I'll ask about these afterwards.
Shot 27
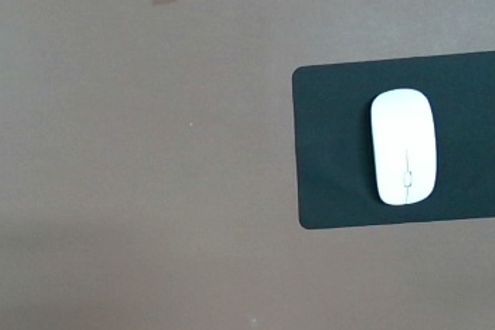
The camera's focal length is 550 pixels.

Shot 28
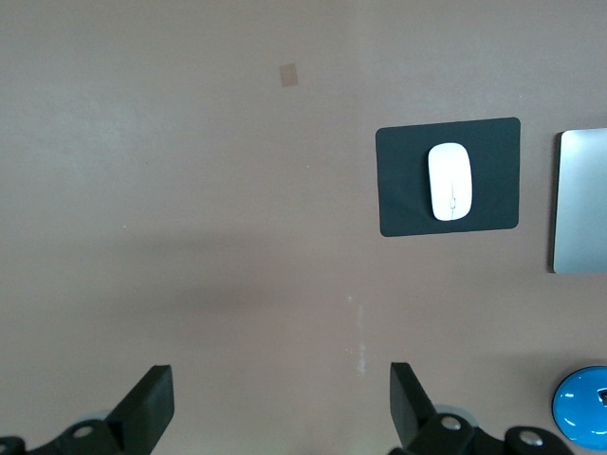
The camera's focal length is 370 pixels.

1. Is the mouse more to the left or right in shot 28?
right
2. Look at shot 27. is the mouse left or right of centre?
right
